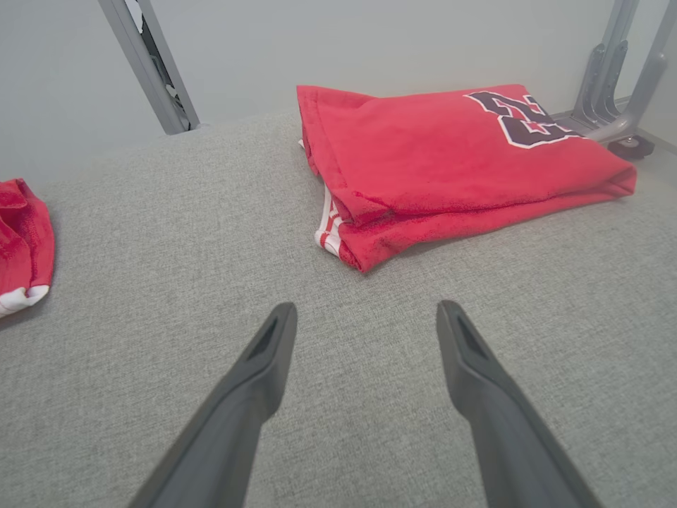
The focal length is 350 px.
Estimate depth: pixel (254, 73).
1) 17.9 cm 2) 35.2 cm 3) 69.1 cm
3
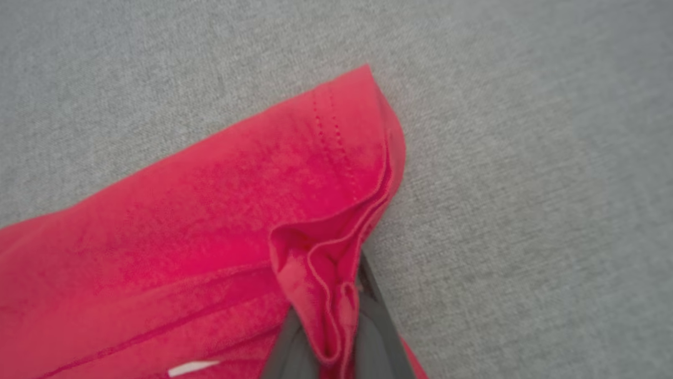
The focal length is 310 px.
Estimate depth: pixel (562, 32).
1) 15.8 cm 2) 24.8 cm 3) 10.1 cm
3
